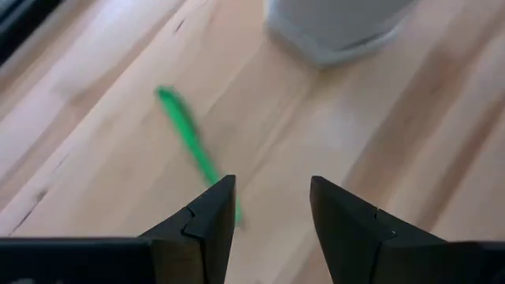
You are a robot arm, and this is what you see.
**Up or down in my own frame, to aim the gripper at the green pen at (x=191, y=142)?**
down

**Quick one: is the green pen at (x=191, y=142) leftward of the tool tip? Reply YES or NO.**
YES

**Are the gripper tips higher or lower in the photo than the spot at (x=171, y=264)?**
higher

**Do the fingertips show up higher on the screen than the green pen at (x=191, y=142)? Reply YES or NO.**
NO

